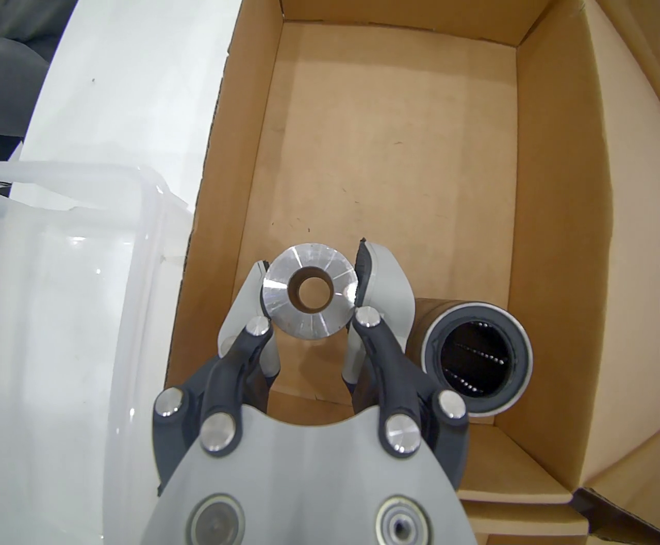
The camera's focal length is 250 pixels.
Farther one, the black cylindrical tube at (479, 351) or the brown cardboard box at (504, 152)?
The brown cardboard box sits farther back.
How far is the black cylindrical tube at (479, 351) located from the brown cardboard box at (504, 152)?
Looks like 15.7 cm.
